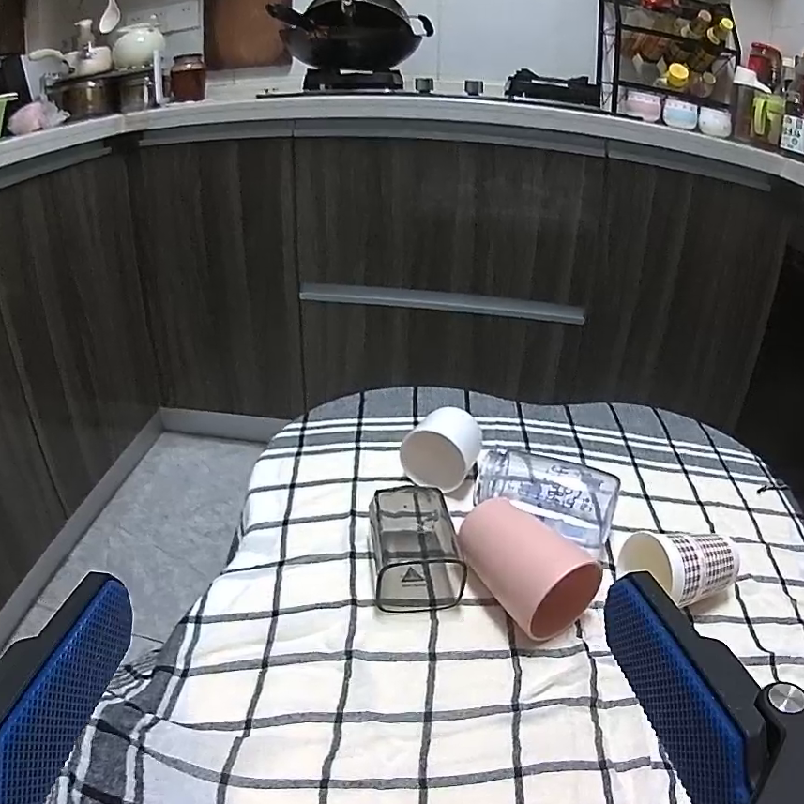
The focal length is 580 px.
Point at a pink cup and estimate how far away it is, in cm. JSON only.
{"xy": [528, 566], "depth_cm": 39.2}
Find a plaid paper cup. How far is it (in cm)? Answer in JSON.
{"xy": [683, 566], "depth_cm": 38.3}
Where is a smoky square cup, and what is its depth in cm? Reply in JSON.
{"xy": [413, 562], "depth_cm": 47.5}
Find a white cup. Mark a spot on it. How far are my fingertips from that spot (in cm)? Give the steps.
Where the fingertips would meet: pixel (366, 563), depth ~ 13.1 cm
White cup: pixel (439, 447), depth ~ 53.4 cm
Ahead = object depth - fingertip depth = 53.4 - 13.1 = 40.3 cm
Right of the fingertips ~ 6.7 cm
Down from the fingertips ~ -0.3 cm
Straight-line distance = sqrt(ahead**2 + right**2 + down**2) = sqrt(40.3**2 + 6.7**2 + (-0.3)**2) = 40.9 cm
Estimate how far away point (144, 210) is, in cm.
115.0
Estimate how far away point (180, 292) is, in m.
1.25
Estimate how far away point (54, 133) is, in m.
0.83
